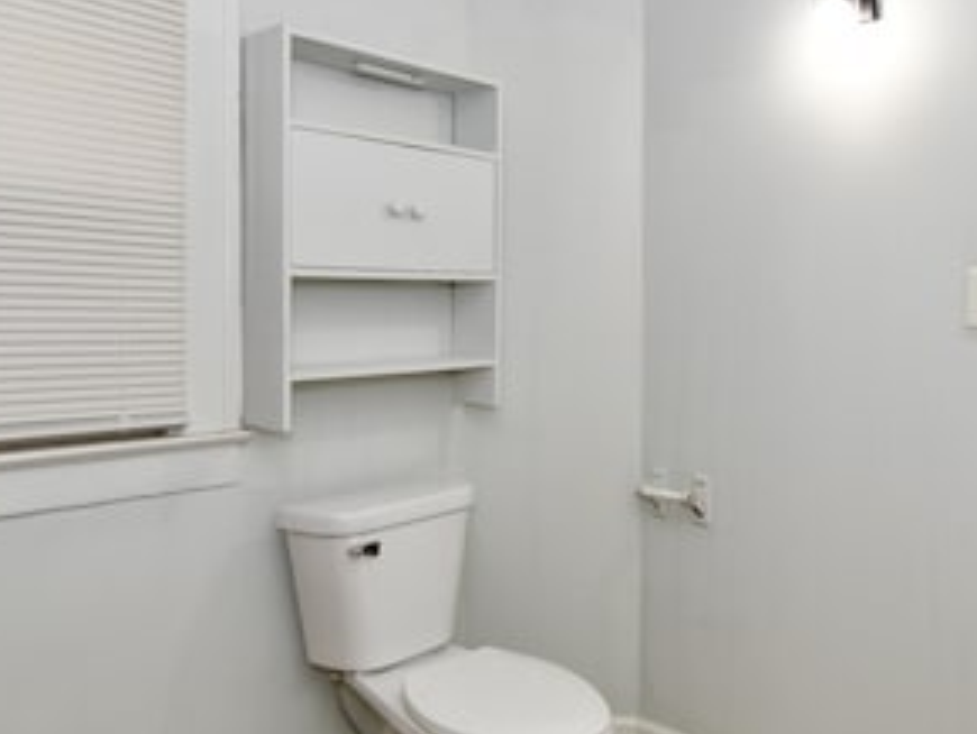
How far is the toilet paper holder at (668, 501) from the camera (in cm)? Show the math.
Edges: (634, 494), (710, 494)
True span ≈ 19.5 cm
Span in the image = 710 − 634 = 76 px
Focal length ≈ 940 px
Distance from the camera = focal length × true span ÷ span in the image = 940 × 19.5 ÷ 76 = 241.2 cm
